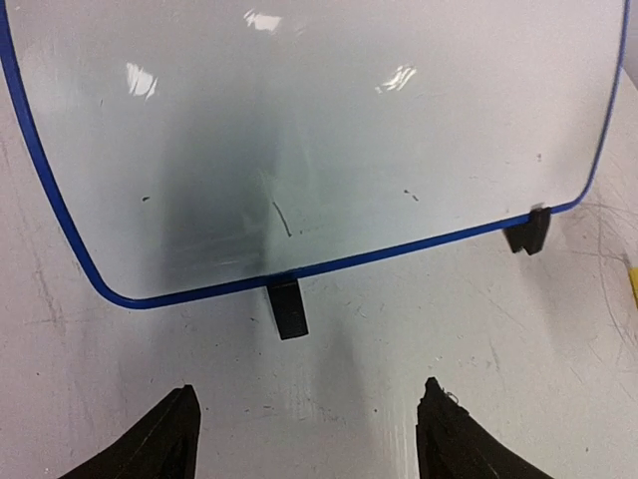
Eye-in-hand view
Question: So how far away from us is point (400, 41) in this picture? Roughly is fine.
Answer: About 10 cm

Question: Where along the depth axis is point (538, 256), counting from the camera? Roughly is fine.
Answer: About 20 cm

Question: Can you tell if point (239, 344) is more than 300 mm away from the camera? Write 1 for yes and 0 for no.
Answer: 0

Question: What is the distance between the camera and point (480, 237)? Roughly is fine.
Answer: About 20 cm

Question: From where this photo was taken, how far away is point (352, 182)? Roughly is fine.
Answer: About 13 cm

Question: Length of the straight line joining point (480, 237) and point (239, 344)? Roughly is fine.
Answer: About 16 cm

